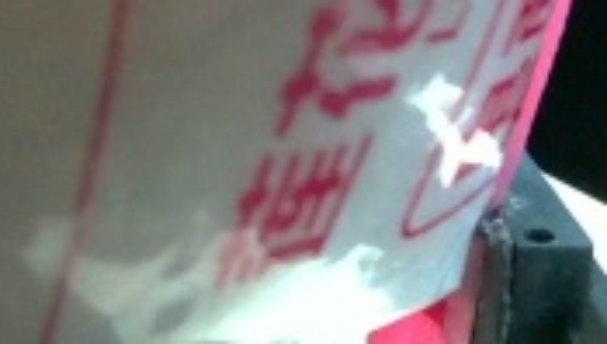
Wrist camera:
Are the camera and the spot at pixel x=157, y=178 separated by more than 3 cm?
Yes
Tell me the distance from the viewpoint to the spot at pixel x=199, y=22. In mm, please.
Around 43 mm.
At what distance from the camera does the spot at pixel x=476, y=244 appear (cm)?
Its depth is about 7.8 cm.
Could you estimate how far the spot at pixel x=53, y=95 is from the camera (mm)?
42 mm from the camera.
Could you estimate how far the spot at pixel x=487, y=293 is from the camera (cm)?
Depth: 7.8 cm.
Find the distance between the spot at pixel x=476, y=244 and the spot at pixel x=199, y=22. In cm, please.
I'd say 4.5 cm.
